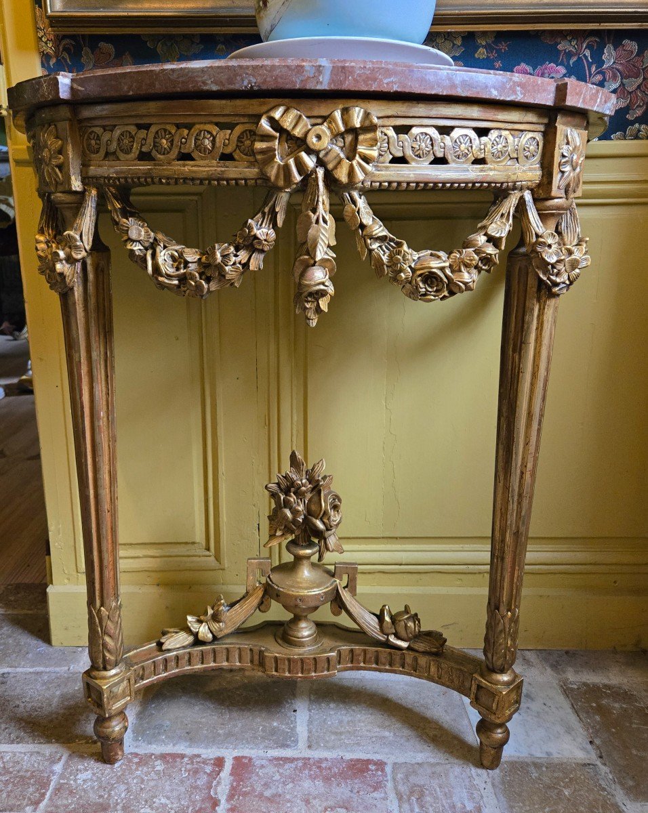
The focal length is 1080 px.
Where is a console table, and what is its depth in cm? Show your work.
Pixel: (316, 162)
Opposite edges: (306, 674), (312, 64)
Size in the image = sqrt((312 - 306)**2 + (674 - 64)**2) = 610 px
True size ~ 81.8 cm
Distance from the camera = focal length * true size / size in the image = 1080 * 81.8 / 610 = 144.8 cm
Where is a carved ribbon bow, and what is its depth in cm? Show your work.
Pixel: (316, 146)
Opposite edges: (255, 147), (376, 142)
Size in the image = sqrt((376 - 255)**2 + (147 - 142)**2) = 121 px
True size ~ 15.3 cm
Distance from the camera = focal length * true size / size in the image = 1080 * 15.3 / 121 = 136.6 cm
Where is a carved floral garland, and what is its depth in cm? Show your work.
Pixel: (192, 260)
Opposite edges: (125, 245), (272, 247)
Size in the image = sqrt((272 - 125)**2 + (247 - 245)**2) = 147 px
True size ~ 19.5 cm
Distance from the camera = focal length * true size / size in the image = 1080 * 19.5 / 147 = 143.3 cm
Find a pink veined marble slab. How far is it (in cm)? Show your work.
Pixel: (309, 82)
Opposite edges: (20, 82), (614, 99)
Size in the image = sqrt((614 - 20)**2 + (99 - 82)**2) = 594 px
True size ~ 73.9 cm
Distance from the camera = focal length * true size / size in the image = 1080 * 73.9 / 594 = 134.4 cm
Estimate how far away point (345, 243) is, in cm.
188.3
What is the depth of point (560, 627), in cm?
204.6
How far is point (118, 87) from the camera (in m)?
1.358
